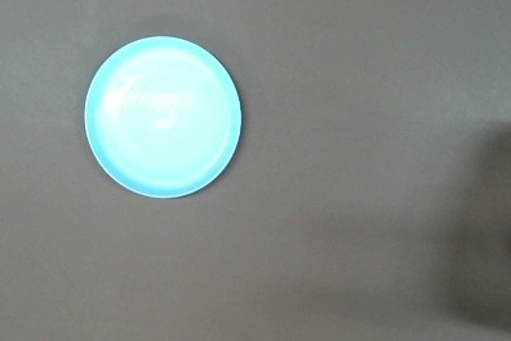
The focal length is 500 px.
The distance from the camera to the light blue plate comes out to 0.59 m.
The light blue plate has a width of 0.18 m.
